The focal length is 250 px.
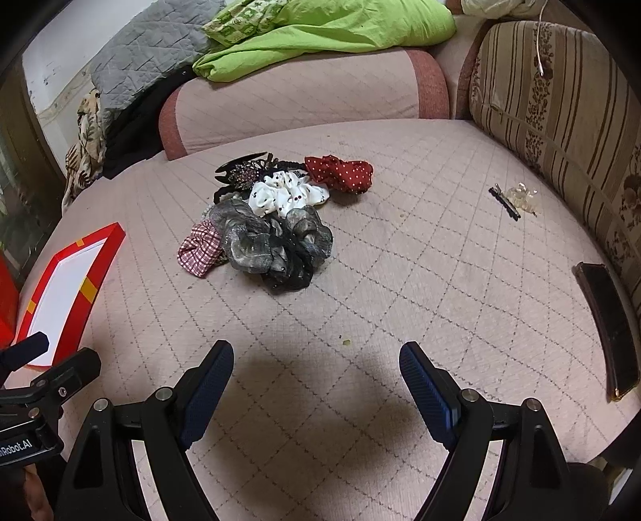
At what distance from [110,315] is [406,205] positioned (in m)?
0.379

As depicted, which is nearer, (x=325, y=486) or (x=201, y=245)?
(x=325, y=486)

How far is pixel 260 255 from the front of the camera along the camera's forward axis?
17.2 centimetres

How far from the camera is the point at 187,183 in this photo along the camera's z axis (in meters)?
0.390

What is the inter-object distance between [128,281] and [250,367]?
22.2 cm

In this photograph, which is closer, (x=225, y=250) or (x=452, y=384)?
(x=452, y=384)

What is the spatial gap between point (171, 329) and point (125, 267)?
0.535 feet

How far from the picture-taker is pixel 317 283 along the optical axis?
0.212 metres

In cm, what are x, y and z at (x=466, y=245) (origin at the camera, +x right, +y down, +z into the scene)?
(14.8, -3.1, 21.0)

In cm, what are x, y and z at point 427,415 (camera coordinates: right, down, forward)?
(4.2, 5.3, 7.6)

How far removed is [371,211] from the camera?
26.1 cm

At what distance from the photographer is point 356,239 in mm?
239

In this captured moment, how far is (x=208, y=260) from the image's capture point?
220 millimetres

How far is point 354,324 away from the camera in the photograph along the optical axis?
18.2 centimetres

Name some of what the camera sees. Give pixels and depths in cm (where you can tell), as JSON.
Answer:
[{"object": "striped backrest", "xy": [561, 99]}, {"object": "white dotted scrunchie", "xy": [287, 194], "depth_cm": 26.6}, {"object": "clear clip", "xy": [514, 198]}, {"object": "dark phone", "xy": [608, 325]}]

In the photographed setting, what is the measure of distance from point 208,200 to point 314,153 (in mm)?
186

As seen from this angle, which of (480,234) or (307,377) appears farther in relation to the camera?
(480,234)

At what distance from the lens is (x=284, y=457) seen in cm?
12.6
